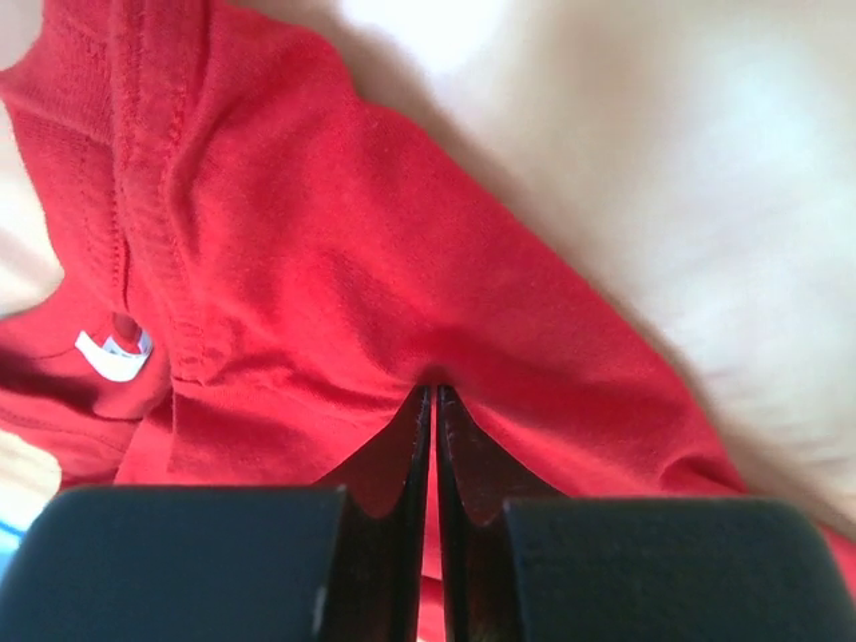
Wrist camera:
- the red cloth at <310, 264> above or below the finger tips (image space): above
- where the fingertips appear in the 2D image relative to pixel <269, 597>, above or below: above
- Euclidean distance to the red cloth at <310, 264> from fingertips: 5.2 cm
